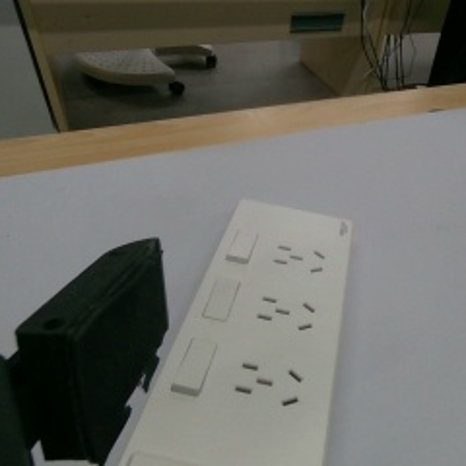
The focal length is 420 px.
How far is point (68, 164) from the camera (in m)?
0.39
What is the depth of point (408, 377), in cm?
24.7
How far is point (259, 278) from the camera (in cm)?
25.6
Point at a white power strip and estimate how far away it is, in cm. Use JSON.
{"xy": [237, 408], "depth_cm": 19.7}
